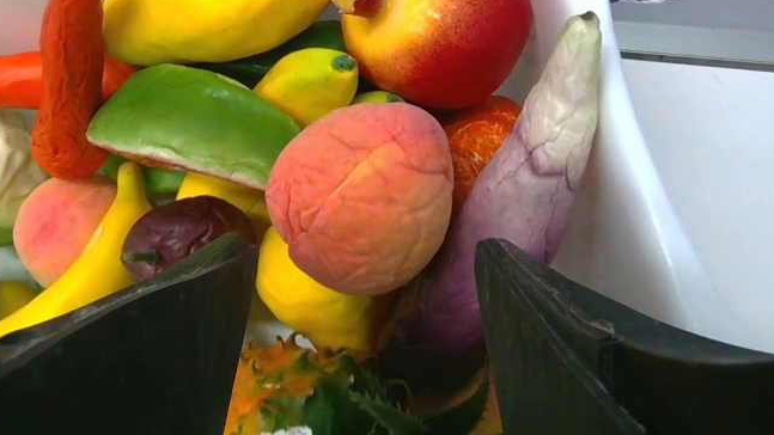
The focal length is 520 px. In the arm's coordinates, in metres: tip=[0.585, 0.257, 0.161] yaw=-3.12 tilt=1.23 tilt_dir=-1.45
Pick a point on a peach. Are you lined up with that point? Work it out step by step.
Peach: pixel (359, 185)
Where the gripper would land, going straight down: (369, 251)
Offset right in the image ≈ -0.001 m
Offset up in the image ≈ 0.018 m
Image right, in the arm's axes = (cos(yaw), sin(yaw)) = (cos(-3.12), sin(-3.12)) = (-1.000, -0.022)
Image up, in the arm's axes = (-sin(yaw), cos(yaw)) = (0.022, -1.000)
Move = offset right · image right + offset up · image up = -0.001 · (-1.000, -0.022) + 0.018 · (0.022, -1.000) = (0.001, -0.018) m
Target = tip + move = (0.585, 0.257) + (0.001, -0.018) = (0.586, 0.239) m
Length of the move = √(0.001² + (-0.018)²) = 0.018 m
Lined up (within 0.02 m)? 0.018 < 0.02, so yes
